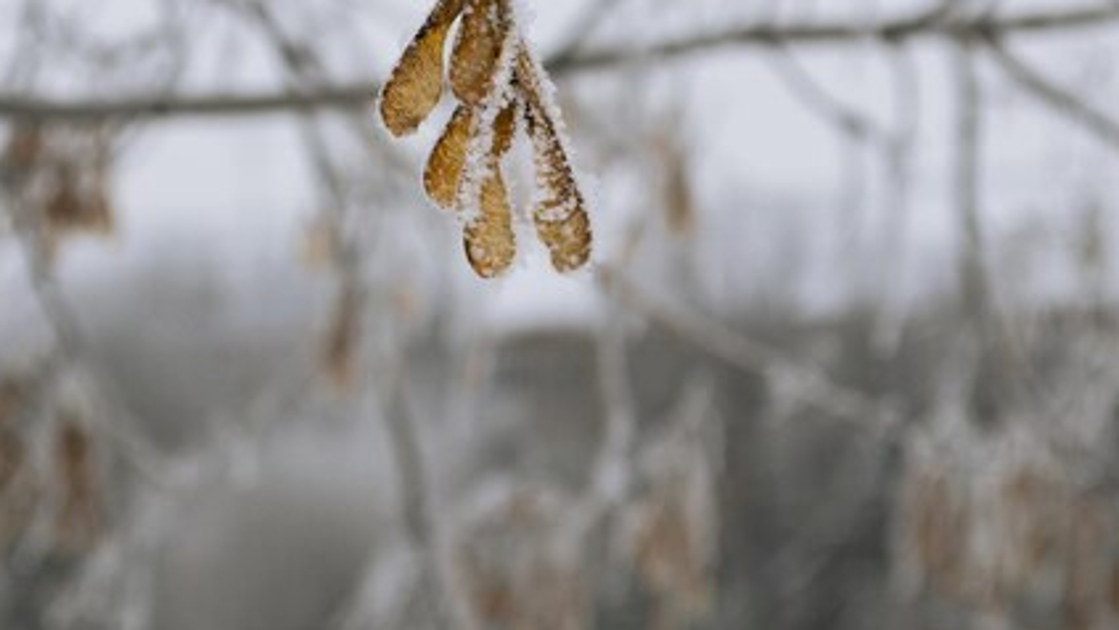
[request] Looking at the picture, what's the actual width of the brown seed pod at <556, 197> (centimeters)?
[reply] 0.8 centimeters
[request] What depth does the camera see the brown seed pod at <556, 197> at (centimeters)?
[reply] 42.7 centimeters
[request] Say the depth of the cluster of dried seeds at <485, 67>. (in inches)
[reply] 16.8 inches
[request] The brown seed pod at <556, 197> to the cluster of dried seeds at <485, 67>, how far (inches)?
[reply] 1.0 inches
